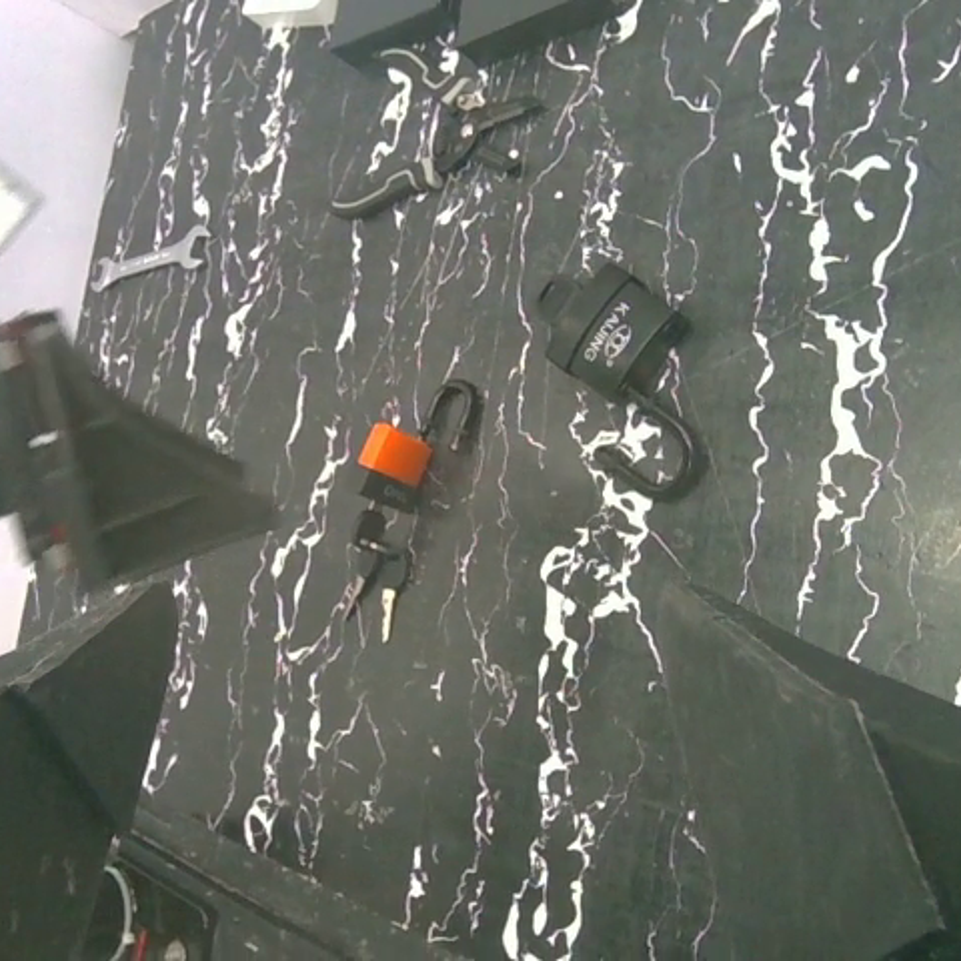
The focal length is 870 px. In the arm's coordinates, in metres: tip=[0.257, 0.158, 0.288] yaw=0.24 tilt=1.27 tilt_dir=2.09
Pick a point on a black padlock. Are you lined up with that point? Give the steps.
Black padlock: at (617, 331)
Where the gripper would land if it went straight down: (846, 676)
Offset right in the picture ~ -0.072 m
Offset up in the picture ~ 0.166 m
Picture right, in the arm's axes = (cos(yaw), sin(yaw)) = (cos(0.24), sin(0.24)) = (0.971, 0.238)
Picture up, in the arm's axes = (-sin(yaw), cos(yaw)) = (-0.238, 0.971)
Move = offset right * picture right + offset up * picture up = -0.072 * (0.971, 0.238) + 0.166 * (-0.238, 0.971) = (-0.109, 0.144) m
Target = tip + move = (0.257, 0.158) + (-0.109, 0.144) = (0.148, 0.302) m
Length of the move = sqrt((-0.109)**2 + 0.144**2) = 0.181 m
Lined up (within 0.02 m)? 0.181 >= 0.02, so no
